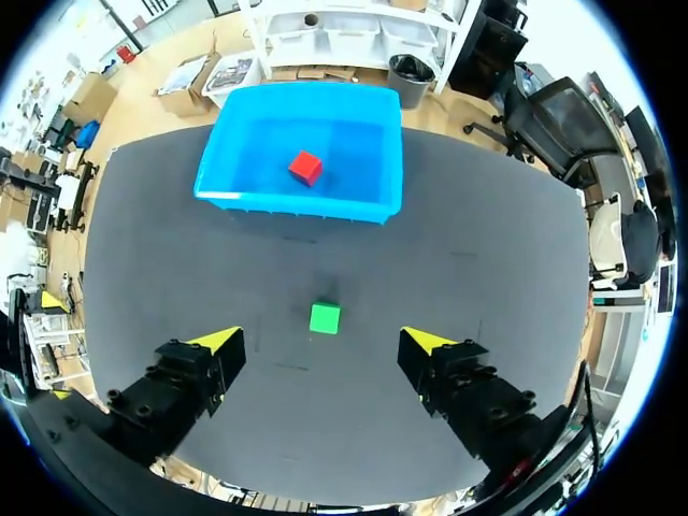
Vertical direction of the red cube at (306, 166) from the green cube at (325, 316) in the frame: up
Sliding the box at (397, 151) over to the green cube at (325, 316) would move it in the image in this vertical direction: down.
